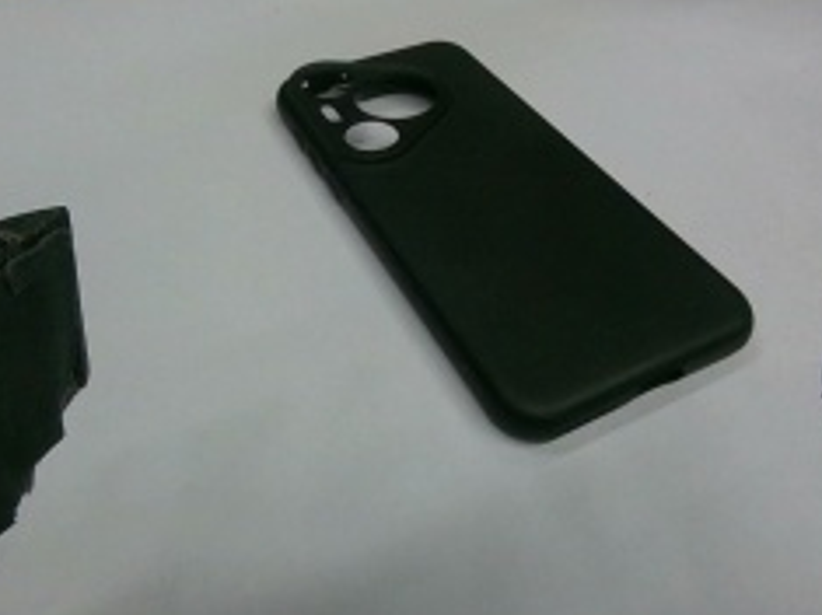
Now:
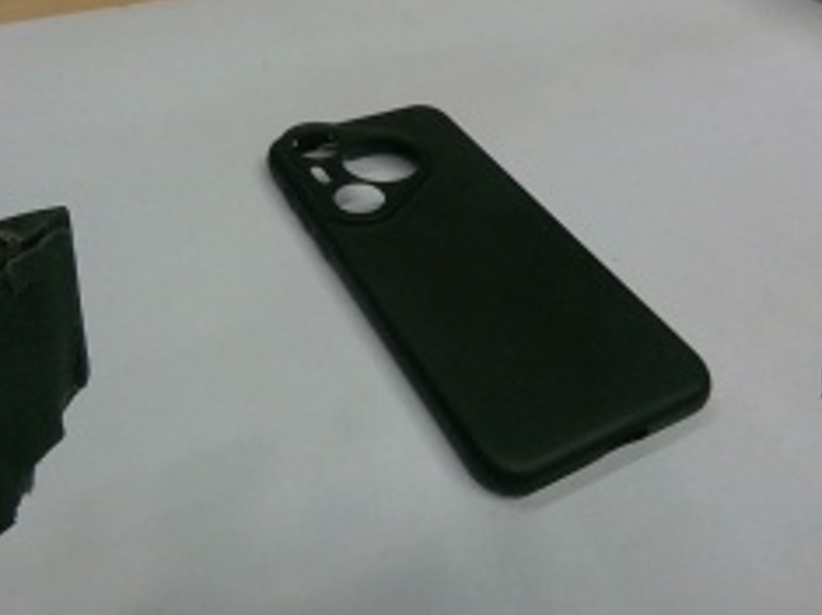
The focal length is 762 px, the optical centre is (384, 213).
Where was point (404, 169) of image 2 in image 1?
[419, 106]
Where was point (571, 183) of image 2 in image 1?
[600, 117]
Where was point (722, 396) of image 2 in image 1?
[765, 334]
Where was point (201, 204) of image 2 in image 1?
[207, 149]
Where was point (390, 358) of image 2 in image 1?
[404, 300]
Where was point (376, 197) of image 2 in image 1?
[389, 134]
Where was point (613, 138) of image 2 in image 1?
[646, 69]
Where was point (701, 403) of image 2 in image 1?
[742, 341]
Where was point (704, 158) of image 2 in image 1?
[745, 88]
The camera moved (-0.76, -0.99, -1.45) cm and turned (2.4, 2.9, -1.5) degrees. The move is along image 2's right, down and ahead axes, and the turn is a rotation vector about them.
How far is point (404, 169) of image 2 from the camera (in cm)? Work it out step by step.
Match in image 1: (419, 106)
Lens distortion: small
Corrected for the turn = (419, 106) rotated by (-2.4, -2.9, 1.5) degrees = (383, 139)
Parallax in y = 139 - 169 = -30 px
Pixels from centre = 139 - 213 = -74 px
Depth = (focal length · move down - pixels from centre · move ahead) / parallax = (762 · (-0.99) - (-74) · (-1.45)) / (-30) = (-754.38 - 107.3) / (-30) = -861.68 / (-30) = 28.7 cm
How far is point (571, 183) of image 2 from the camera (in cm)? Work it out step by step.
Match in image 1: (600, 117)
Lens distortion: small
Corrected for the turn = (600, 117) rotated by (-2.4, -2.9, 1.5) degrees = (560, 155)
Parallax in y = 155 - 183 = -28 px
Pixels from centre = 155 - 213 = -58 px
Depth = (focal length · move down - pixels from centre · move ahead) / parallax = (762 · (-0.99) - (-58) · (-1.45)) / (-28) = (-754.38 - 84.1) / (-28) = -838.48 / (-28) = 29.9 cm
